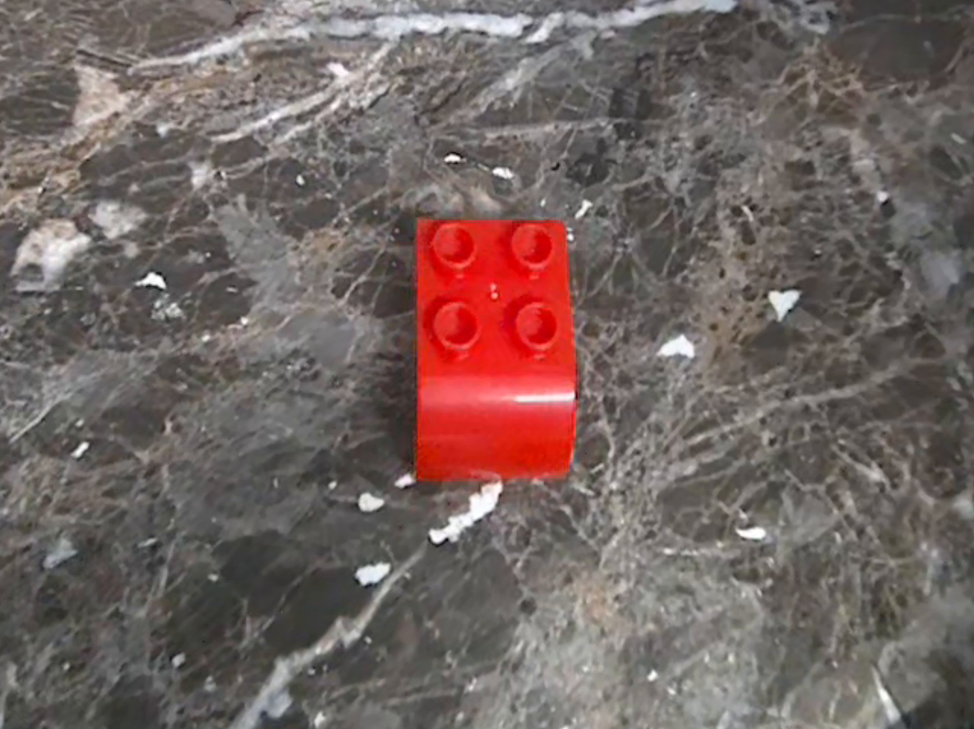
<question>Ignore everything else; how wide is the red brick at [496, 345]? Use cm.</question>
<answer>3.1 cm.</answer>
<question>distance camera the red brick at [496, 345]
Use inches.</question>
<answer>8.0 in.</answer>
